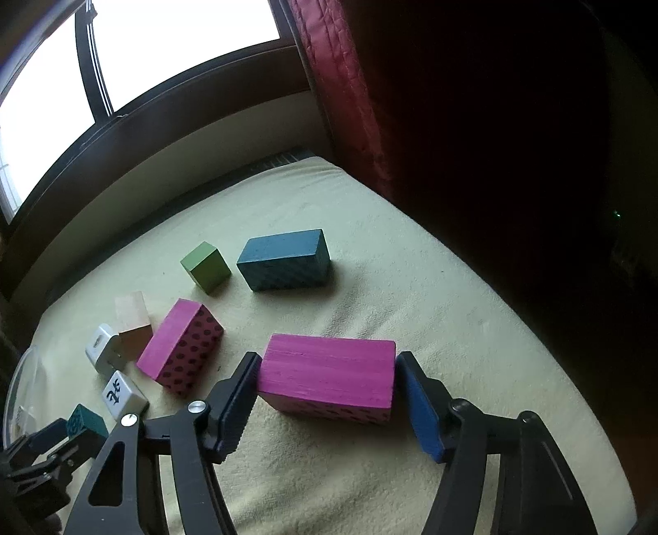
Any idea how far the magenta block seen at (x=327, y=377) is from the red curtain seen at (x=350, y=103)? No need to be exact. 36 cm
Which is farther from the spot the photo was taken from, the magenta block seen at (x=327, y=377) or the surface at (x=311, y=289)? the surface at (x=311, y=289)
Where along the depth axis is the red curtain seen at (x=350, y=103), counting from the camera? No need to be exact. 29 cm
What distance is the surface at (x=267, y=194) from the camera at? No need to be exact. 27 cm
